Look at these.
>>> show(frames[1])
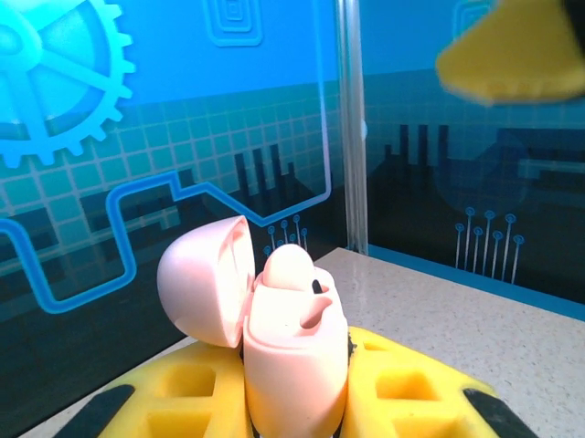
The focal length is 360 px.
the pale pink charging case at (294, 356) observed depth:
0.057 m
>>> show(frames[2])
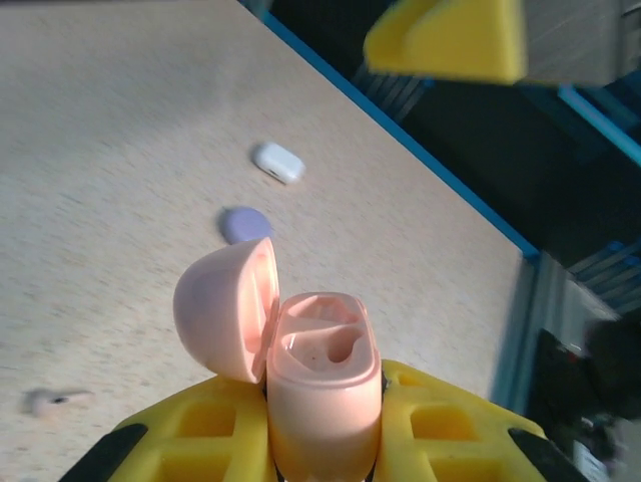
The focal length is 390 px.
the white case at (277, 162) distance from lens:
0.471 m
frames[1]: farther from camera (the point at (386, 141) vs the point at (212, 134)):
the point at (386, 141)
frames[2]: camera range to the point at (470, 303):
0.523 m
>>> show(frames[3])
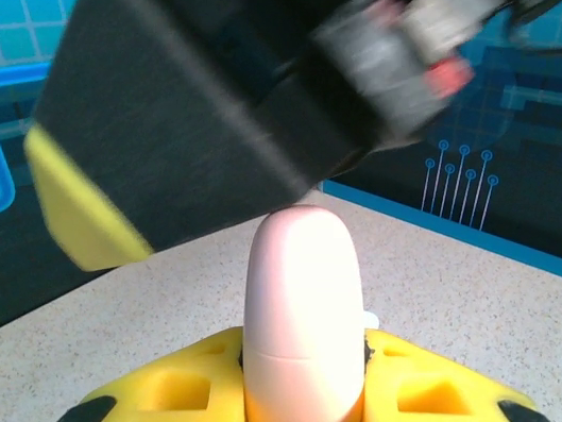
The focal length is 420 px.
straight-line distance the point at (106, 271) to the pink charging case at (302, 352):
0.623 m
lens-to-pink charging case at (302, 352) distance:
0.060 m
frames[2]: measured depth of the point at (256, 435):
0.062 m
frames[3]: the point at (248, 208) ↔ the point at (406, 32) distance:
0.040 m
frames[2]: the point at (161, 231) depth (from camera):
0.364 m
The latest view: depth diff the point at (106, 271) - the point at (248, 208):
0.544 m
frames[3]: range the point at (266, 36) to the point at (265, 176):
0.027 m
